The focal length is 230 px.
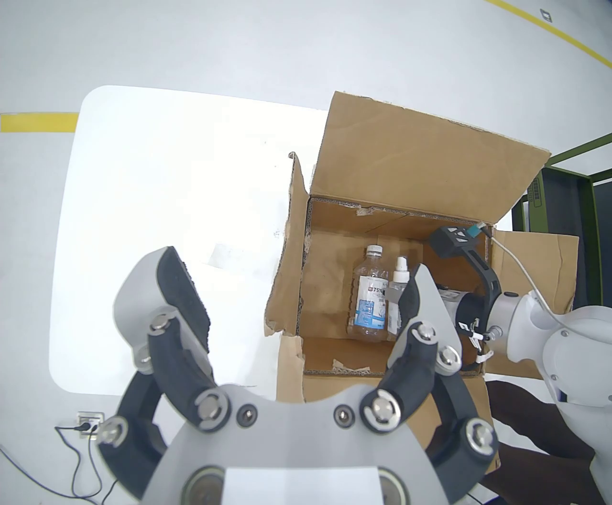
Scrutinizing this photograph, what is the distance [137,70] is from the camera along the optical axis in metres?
1.02

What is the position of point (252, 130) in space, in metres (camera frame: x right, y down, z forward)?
(-0.095, -0.257, 0.465)

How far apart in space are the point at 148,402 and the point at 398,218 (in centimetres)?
37.2

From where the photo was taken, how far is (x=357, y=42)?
1227 mm

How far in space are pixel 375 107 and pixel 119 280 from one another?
48.8cm

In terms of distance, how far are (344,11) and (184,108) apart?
1458mm

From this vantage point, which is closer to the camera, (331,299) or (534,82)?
(331,299)

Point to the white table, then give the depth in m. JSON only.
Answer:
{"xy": [143, 191], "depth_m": 0.423}

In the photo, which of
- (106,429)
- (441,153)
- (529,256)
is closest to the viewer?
(106,429)

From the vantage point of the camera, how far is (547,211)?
30.00 inches

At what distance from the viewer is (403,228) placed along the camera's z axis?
417 millimetres

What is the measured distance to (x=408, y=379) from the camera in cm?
6.6

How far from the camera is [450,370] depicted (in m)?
0.07

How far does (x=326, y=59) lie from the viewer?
3.890ft

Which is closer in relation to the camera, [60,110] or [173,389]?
[173,389]

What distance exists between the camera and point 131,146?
424mm

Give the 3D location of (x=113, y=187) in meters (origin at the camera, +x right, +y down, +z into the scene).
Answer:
(-0.350, -0.127, 0.414)

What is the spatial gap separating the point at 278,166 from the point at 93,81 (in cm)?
123.1
